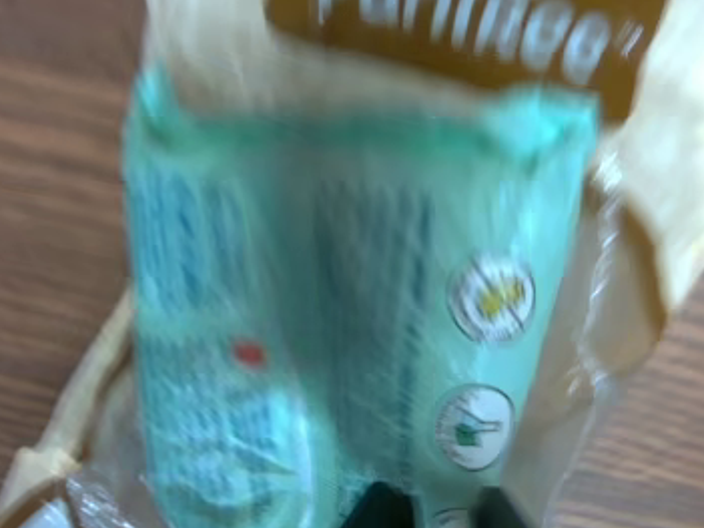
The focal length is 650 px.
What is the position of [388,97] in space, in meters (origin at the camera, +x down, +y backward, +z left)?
(-0.030, -0.119, -0.007)

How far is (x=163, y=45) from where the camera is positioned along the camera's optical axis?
0.509ft

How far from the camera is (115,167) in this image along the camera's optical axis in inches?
6.50

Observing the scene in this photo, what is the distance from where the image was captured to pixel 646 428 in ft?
0.518

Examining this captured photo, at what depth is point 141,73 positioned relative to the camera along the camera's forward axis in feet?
0.526

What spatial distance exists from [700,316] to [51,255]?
161 millimetres

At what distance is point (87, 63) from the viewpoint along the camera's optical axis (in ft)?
0.531

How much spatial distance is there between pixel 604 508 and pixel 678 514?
0.066 feet

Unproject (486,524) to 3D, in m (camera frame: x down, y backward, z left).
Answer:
(0.032, -0.076, -0.016)

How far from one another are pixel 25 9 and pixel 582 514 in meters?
0.184

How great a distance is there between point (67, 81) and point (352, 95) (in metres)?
0.079

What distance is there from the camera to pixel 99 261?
0.170 metres

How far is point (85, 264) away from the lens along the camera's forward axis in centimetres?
17.0

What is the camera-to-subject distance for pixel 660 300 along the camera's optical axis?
15.0 cm

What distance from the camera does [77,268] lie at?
0.559 ft

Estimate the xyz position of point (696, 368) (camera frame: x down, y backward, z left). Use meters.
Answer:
(0.026, -0.154, -0.087)
